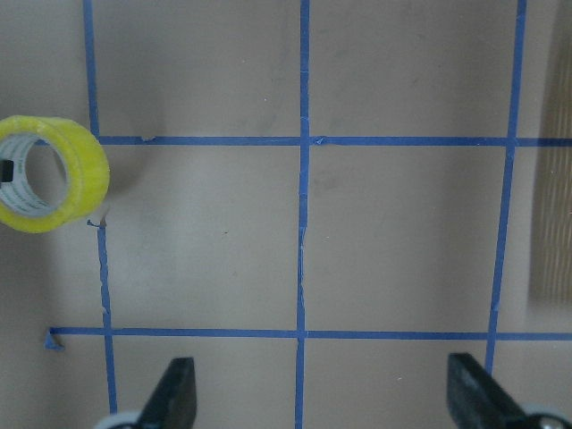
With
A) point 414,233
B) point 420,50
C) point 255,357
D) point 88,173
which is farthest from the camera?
point 255,357

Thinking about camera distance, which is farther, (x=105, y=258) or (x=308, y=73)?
(x=105, y=258)

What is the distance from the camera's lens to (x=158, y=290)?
518 millimetres

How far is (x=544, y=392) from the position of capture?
531mm

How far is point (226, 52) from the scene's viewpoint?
46.7 cm

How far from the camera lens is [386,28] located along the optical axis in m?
0.46

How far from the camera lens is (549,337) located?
518mm

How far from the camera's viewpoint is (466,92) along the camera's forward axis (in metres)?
0.47

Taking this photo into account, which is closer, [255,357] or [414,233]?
[414,233]

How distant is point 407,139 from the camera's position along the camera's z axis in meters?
0.48

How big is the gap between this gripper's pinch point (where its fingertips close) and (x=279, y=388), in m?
0.41

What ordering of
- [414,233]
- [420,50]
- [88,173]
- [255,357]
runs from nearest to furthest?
[88,173]
[420,50]
[414,233]
[255,357]

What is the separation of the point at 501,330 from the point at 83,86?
582mm

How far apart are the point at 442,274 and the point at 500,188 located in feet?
0.40

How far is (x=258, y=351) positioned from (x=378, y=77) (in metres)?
0.36

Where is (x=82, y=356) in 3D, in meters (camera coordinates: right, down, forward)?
(-0.265, 0.183, 0.535)

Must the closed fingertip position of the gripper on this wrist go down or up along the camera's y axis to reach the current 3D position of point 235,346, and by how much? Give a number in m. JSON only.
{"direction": "down", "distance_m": 0.110}

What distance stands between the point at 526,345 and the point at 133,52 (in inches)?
23.26

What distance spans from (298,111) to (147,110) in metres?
0.17

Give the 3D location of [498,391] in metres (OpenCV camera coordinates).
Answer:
(0.060, 0.050, 0.118)

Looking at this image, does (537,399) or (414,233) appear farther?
(537,399)

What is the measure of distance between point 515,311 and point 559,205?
0.14 m

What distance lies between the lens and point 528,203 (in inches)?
19.28

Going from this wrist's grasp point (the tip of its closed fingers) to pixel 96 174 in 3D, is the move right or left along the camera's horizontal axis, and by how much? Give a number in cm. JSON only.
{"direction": "left", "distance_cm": 20.5}

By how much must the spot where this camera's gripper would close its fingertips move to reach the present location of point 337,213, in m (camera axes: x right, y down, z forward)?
(0.047, -0.059, 0.336)

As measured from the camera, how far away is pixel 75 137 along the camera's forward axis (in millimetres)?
405

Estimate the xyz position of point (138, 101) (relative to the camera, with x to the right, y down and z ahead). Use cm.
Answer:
(-17.1, -13.0, 47.9)
